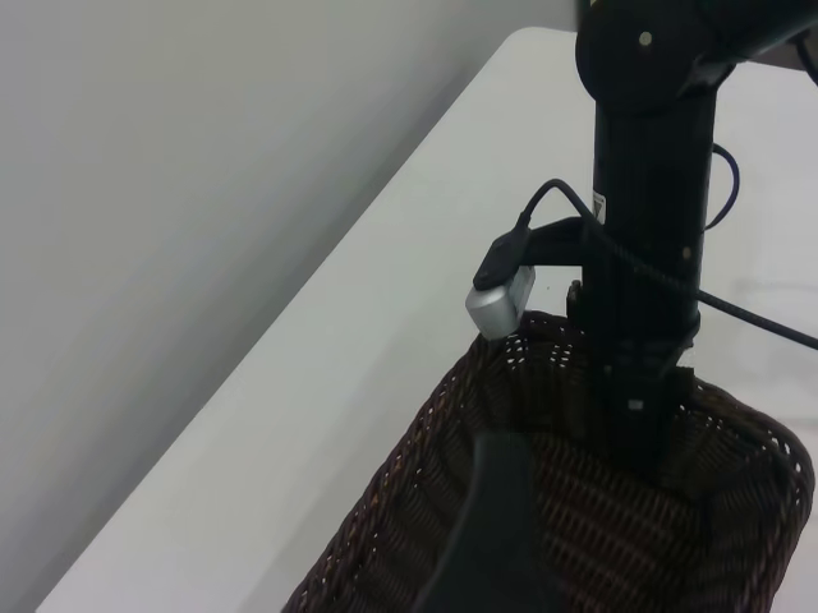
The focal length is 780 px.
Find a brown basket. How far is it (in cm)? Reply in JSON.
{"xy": [697, 542], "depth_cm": 54.8}
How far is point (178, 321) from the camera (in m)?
0.749
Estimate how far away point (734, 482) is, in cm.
51.0
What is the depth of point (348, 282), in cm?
77.5
